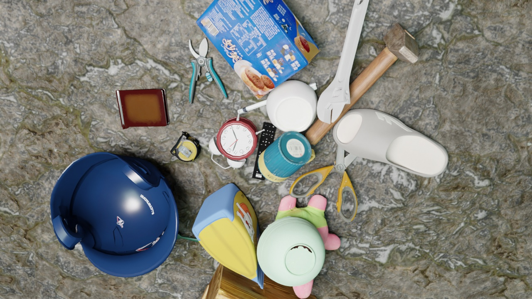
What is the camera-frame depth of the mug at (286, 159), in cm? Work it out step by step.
Edge pixels: (261, 173), (307, 139)
Real span across the line of sight ≈ 12.5 cm
Span in pixels = √((307 − 261)² + (173 − 139)²) = 57 px
Focal length ≈ 380 px
Depth = focal length × real span ÷ span in pixels = 380 × 12.5 ÷ 57 = 83.3 cm
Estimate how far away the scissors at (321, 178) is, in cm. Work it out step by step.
Edge pixels: (291, 184), (356, 214)
Real span across the line of sight ≈ 16.2 cm
Span in pixels = √((356 − 291)² + (214 − 184)²) = 72 px
Depth = focal length × real span ÷ span in pixels = 380 × 16.2 ÷ 72 = 85.5 cm
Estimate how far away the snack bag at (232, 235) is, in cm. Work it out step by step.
Edge pixels: (201, 206), (263, 286)
Real span across the line of sight ≈ 23.5 cm
Span in pixels = √((263 − 201)² + (286 − 206)²) = 101 px
Depth = focal length × real span ÷ span in pixels = 380 × 23.5 ÷ 101 = 88.4 cm
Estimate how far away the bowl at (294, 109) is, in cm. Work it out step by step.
Edge pixels: (291, 80), (291, 131)
Real span across the line of sight ≈ 11.0 cm
Span in pixels = 131 − 80 = 51 px
Depth = focal length × real span ÷ span in pixels = 380 × 11.0 ÷ 51 = 82.0 cm
